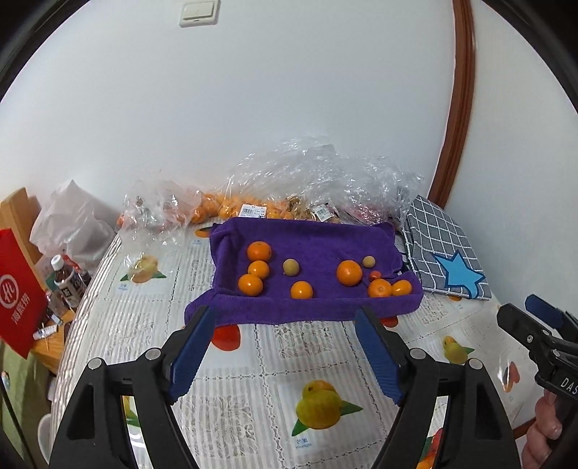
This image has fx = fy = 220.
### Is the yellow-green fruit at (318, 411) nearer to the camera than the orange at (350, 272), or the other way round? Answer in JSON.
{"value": "yellow-green fruit"}

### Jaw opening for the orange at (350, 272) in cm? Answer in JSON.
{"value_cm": 4.5}

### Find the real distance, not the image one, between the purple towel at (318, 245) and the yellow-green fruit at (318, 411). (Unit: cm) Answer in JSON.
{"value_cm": 31.2}

